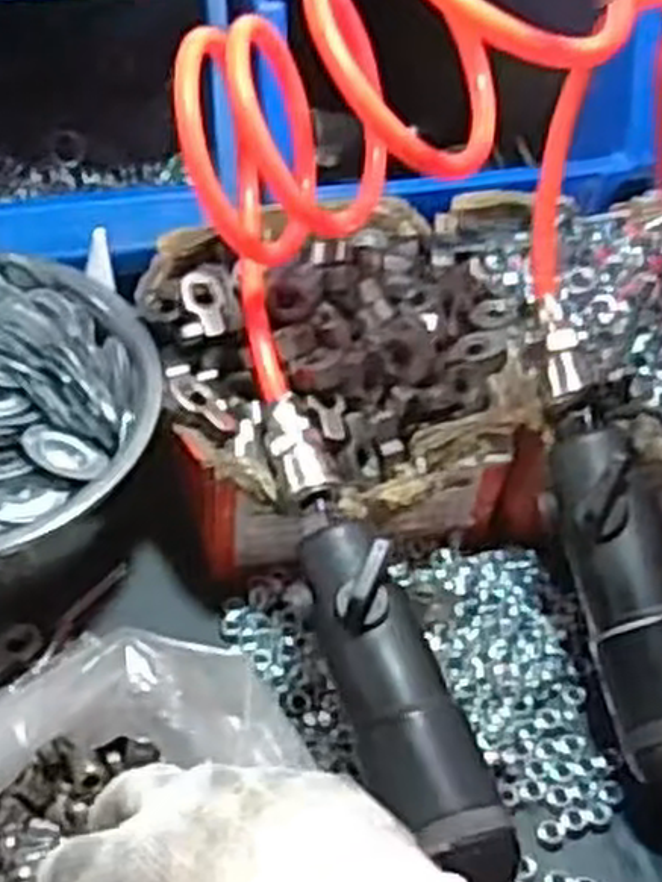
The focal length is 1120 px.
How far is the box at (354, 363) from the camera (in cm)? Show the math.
Opposite edges: (172, 421), (529, 373)
Actual size ≈ 16.2 cm
Apparent size = √((529 − 172)² + (421 − 373)²) = 360 px
Depth = focal length × actual size / apparent size = 1120 × 16.2 / 360 = 50.4 cm
